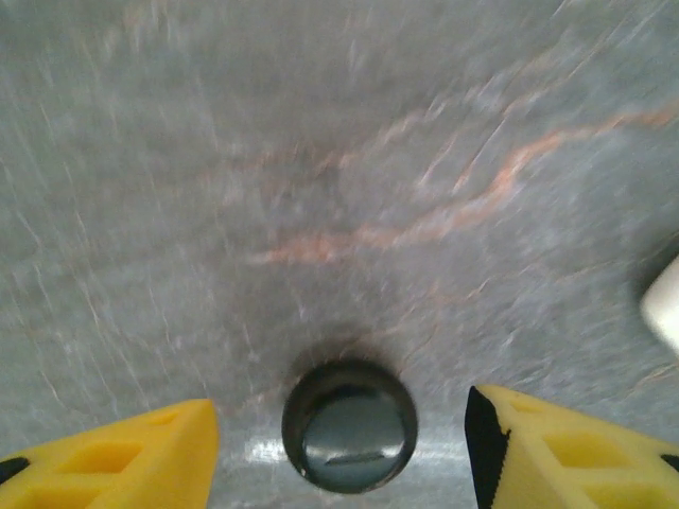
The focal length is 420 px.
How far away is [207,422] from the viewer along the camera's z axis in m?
0.088

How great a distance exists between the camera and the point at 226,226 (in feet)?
0.482

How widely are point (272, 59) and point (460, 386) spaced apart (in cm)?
14.0

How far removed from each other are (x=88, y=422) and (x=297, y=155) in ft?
0.412

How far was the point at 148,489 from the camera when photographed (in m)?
0.061

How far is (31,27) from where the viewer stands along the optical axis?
0.131 meters

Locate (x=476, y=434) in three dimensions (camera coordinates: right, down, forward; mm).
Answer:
(29, 37, 85)

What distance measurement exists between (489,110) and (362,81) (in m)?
0.047

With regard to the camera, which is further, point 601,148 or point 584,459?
point 601,148

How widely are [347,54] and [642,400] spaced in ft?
0.598

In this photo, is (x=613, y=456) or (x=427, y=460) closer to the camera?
(x=613, y=456)

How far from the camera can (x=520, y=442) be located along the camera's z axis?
0.066 m

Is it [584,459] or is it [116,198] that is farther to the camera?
[116,198]

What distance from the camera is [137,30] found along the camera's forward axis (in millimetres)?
134

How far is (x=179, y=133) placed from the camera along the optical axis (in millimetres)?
140

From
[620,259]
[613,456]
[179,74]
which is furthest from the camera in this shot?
[620,259]

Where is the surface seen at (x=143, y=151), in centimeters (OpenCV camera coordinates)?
(-6.4, -3.5, 14.0)

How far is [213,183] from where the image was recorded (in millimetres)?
144

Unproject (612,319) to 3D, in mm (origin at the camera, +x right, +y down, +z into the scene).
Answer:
(112, 26, 166)

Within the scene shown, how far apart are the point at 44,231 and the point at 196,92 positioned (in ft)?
0.232

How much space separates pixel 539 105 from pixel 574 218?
1.76 inches

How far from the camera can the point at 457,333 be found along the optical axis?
161 mm

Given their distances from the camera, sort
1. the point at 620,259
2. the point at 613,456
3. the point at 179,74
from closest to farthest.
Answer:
the point at 613,456 → the point at 179,74 → the point at 620,259
